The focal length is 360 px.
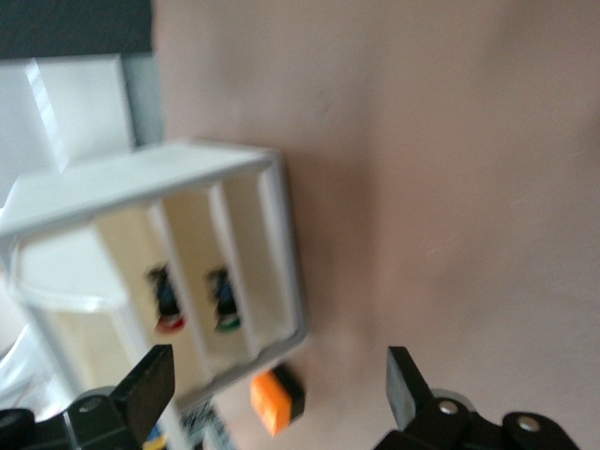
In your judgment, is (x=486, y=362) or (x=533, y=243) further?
(x=486, y=362)

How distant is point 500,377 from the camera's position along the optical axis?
283 millimetres

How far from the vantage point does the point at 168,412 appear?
421mm

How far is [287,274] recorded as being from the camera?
19.35 inches

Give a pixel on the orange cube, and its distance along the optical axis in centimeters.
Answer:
(276,403), 60.4 centimeters

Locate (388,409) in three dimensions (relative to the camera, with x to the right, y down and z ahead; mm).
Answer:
(100, 211, 423)

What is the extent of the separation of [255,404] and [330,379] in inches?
8.65

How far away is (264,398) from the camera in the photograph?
626mm

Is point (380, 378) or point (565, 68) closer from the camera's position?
point (565, 68)

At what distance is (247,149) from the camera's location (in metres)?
0.48

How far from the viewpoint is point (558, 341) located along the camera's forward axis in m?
0.24

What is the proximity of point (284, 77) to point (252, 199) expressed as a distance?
0.15 m

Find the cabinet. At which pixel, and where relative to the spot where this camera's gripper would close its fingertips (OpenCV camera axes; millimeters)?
[272, 243], offset (-30, -43, 319)

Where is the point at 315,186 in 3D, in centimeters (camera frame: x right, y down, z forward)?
(1.4, -4.8, 40.8)

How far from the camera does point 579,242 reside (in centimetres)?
21.0

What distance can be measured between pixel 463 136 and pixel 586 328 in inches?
5.61

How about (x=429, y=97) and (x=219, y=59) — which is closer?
(x=429, y=97)

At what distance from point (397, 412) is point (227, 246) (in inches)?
12.79

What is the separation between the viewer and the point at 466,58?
230 mm
